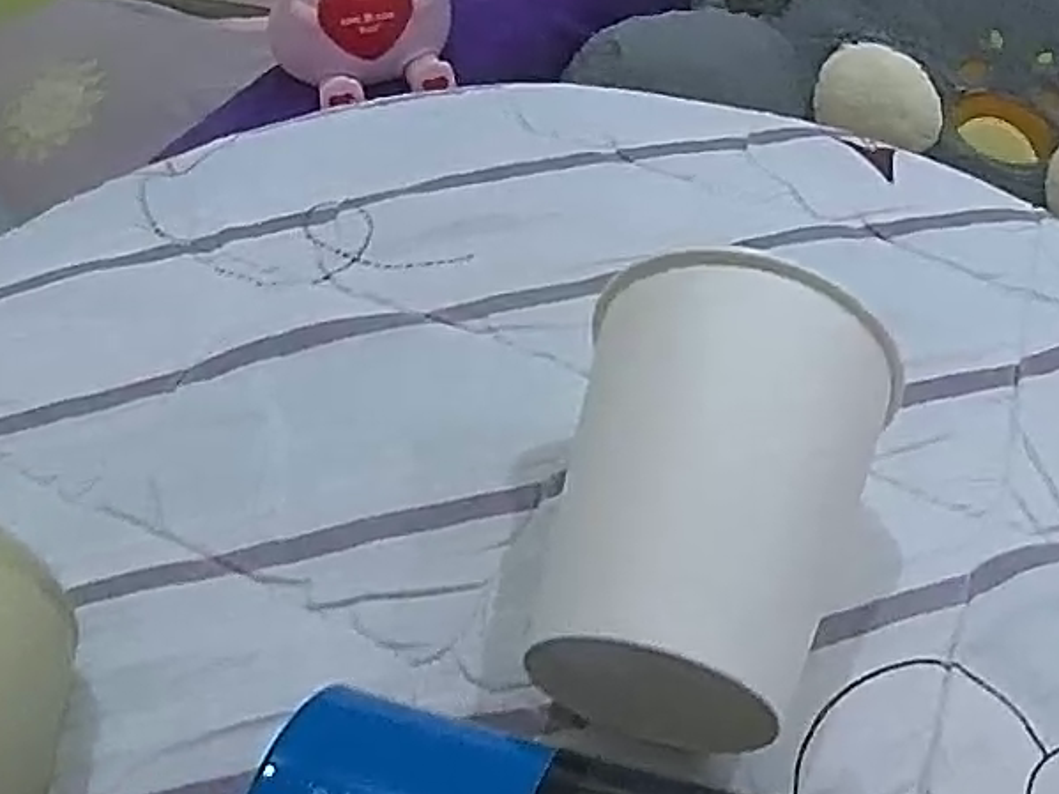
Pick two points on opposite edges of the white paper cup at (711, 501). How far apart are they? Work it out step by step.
Actual size ~ 5.9 cm
Endpoints: (567, 464), (853, 538)
Apparent size = sqrt((853 - 567)**2 + (538 - 464)**2) = 295 px
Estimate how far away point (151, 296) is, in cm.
31.9
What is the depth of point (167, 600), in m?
0.253
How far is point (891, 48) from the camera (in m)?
0.683
